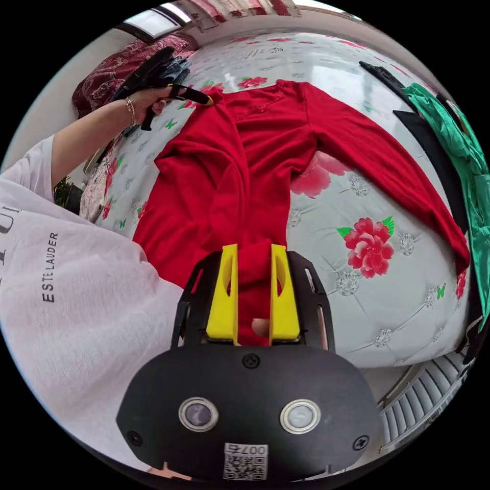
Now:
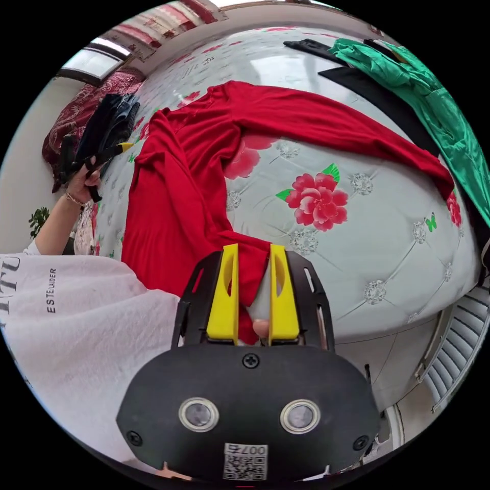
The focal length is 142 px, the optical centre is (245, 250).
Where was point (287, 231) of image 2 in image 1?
[337, 268]
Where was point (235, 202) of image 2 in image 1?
[293, 220]
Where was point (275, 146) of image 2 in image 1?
[348, 177]
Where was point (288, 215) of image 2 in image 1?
[343, 253]
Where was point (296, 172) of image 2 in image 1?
[360, 213]
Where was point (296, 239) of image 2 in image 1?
[342, 279]
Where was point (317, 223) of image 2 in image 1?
[363, 269]
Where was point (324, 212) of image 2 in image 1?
[372, 260]
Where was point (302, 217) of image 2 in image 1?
[354, 260]
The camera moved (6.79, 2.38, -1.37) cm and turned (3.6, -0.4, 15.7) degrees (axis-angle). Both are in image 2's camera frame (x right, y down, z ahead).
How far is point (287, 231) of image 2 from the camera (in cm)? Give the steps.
In image 1: (337, 268)
Lens distortion: too large to triangulate
Depth ≈ 16.9 cm
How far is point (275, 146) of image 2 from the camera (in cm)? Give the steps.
In image 1: (348, 177)
Lens distortion: too large to triangulate
Depth ≈ 17.3 cm
